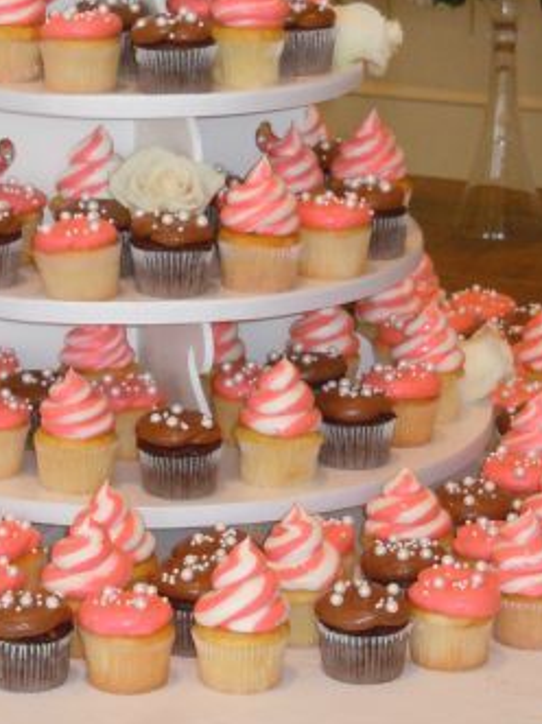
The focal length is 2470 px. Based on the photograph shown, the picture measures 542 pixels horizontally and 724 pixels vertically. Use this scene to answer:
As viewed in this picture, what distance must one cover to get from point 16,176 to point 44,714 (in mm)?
931

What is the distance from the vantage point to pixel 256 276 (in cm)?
325

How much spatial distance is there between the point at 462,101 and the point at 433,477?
5.04m

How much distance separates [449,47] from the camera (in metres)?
8.32

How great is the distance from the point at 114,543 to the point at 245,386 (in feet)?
1.48

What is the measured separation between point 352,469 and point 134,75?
0.61 meters

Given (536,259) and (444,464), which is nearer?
(444,464)

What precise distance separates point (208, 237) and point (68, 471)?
36 cm

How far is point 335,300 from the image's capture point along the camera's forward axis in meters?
3.29

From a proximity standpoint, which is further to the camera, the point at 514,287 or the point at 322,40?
the point at 514,287

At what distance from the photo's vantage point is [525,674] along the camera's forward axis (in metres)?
2.95

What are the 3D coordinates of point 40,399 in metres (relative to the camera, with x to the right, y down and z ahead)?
(-0.31, 0.05, 3.32)

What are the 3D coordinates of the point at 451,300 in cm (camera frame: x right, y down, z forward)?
(31, -11, 428)

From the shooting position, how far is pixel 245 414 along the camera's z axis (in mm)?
3218

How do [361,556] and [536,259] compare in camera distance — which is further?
[536,259]

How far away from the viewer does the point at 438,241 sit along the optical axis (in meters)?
7.43

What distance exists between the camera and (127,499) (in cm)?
315

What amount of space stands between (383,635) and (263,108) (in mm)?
760

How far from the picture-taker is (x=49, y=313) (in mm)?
3160

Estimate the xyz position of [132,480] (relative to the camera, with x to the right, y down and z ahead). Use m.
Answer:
(-0.18, 0.16, 3.27)

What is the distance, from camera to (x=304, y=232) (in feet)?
10.9
